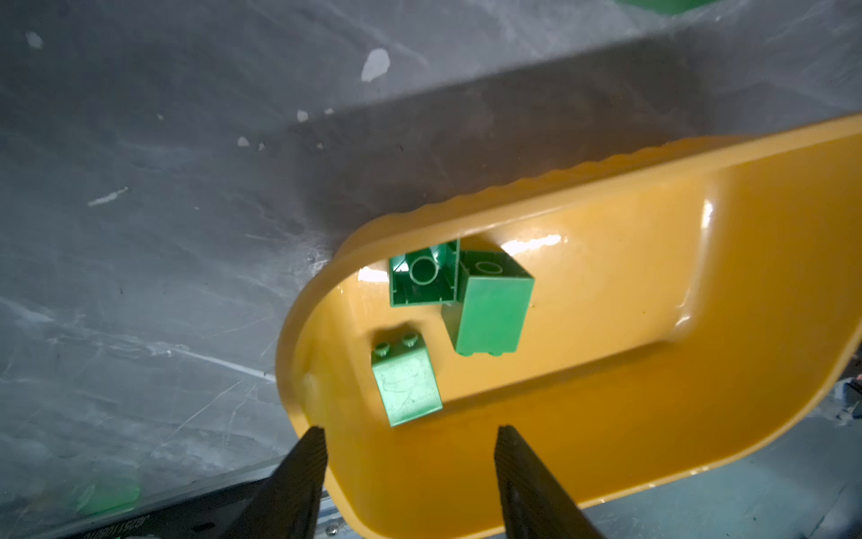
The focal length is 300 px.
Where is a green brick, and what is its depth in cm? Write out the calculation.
Position in the image: (486, 317)
Edges: (472, 353), (500, 252)
Apparent size = √((500 - 472)² + (353 - 252)²) = 105 px
True size ≈ 4.8 cm
Depth = focal length × true size / apparent size = 300 × 4.8 / 105 = 13.7 cm
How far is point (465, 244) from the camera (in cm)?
15.4
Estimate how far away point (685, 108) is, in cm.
14.7
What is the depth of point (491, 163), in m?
0.14
